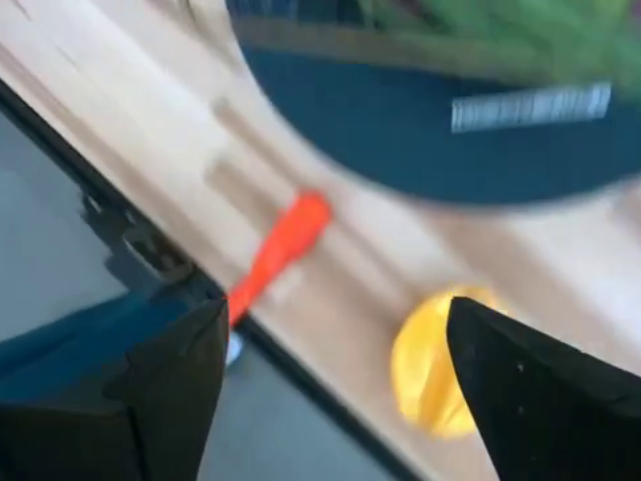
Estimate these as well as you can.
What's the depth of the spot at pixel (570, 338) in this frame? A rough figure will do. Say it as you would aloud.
thirty-two centimetres
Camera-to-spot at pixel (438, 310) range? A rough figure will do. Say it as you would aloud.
twenty-nine centimetres
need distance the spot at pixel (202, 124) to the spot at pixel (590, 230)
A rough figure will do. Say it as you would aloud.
twenty-nine centimetres
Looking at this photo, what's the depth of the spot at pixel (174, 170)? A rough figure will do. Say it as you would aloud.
thirty-four centimetres
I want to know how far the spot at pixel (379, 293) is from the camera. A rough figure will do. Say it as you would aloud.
thirty-three centimetres
